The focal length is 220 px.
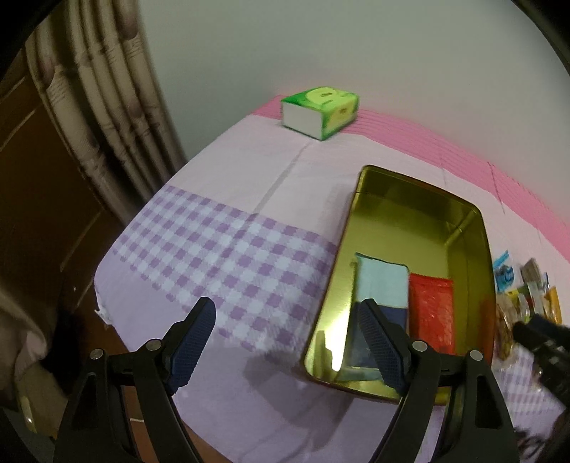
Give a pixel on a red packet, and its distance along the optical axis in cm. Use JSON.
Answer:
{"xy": [431, 313], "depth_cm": 17.4}

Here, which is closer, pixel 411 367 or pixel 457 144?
pixel 411 367

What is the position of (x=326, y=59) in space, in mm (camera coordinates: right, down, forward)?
(93, -418, 367)

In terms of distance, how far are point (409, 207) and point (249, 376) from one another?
27.8cm

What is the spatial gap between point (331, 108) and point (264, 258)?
27.6 centimetres

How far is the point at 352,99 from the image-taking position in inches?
13.58

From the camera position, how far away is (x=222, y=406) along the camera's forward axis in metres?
0.149

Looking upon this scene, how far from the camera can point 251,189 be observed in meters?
0.289

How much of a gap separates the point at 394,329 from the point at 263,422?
148mm

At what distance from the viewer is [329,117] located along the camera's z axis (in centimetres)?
32.2

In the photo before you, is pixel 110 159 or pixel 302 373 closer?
pixel 302 373

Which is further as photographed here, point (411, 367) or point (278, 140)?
point (278, 140)

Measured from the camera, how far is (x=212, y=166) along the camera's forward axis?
324 mm

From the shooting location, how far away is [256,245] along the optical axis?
239mm

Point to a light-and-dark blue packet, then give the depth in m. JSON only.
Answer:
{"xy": [383, 281], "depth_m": 0.192}

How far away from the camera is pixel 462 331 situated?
169 mm

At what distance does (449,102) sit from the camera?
11.93 inches

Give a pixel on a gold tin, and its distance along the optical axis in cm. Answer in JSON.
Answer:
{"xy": [420, 185], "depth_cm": 22.9}

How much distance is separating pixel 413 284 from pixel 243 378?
0.616ft

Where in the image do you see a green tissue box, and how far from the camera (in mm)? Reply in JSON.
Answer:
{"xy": [320, 112], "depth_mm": 312}

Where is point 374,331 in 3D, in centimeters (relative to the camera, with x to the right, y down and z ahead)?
(4.1, 4.1, 9.0)
